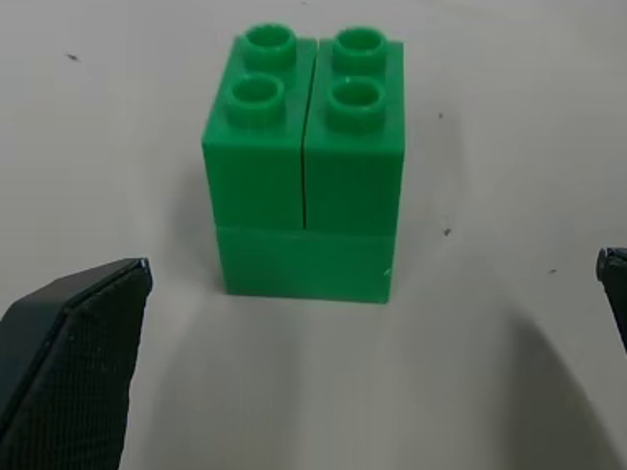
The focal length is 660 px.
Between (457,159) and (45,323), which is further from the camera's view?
(457,159)

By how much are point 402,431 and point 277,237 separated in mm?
40

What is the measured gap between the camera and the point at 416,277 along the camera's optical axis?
13.2cm

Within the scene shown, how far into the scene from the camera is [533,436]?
0.108m

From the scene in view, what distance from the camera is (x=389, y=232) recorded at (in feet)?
0.372

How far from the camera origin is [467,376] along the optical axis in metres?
0.116

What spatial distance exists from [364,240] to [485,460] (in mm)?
42

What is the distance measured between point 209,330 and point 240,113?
43 mm

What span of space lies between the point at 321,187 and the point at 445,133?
0.068 m

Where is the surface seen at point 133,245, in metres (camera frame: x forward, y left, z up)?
(0.139, 0.038, -0.002)

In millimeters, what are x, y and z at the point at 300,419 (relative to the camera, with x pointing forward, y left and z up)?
(111, 2, -32)

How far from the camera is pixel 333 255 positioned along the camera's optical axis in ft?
0.389

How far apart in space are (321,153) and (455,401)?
0.049 metres

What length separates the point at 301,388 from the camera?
115 millimetres

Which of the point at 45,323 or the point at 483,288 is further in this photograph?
the point at 483,288

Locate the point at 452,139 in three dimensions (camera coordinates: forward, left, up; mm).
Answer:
(163, -35, 24)

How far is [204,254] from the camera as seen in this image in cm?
13.8

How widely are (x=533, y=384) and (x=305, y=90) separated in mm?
66

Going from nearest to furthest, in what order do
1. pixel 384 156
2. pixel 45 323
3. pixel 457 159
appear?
pixel 45 323 → pixel 384 156 → pixel 457 159

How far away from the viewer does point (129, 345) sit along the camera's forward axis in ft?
0.297

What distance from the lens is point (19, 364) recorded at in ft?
0.213

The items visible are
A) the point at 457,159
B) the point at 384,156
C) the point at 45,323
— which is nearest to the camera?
the point at 45,323
